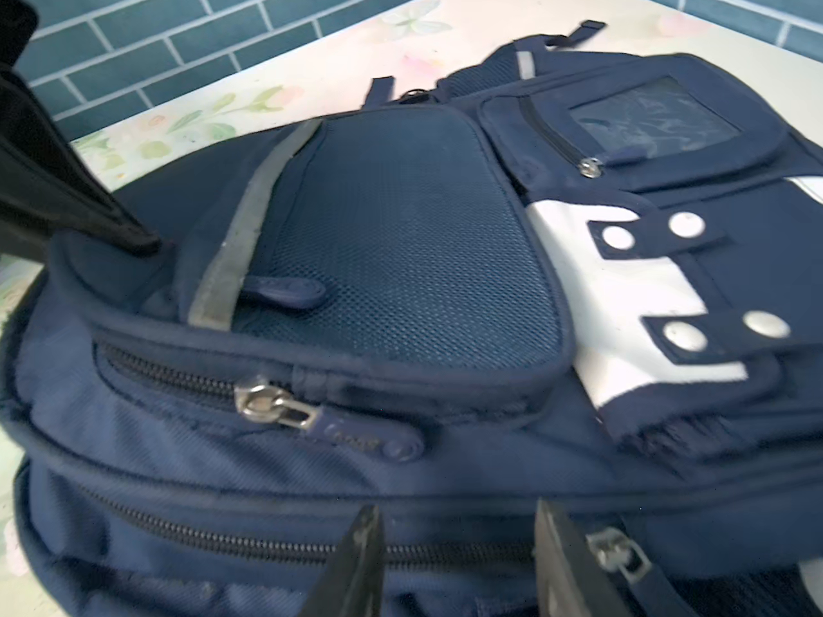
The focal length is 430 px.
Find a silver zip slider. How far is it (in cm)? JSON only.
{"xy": [267, 402], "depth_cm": 11.7}
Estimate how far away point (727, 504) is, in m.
0.131
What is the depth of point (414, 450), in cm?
12.7
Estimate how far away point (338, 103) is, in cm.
47.3
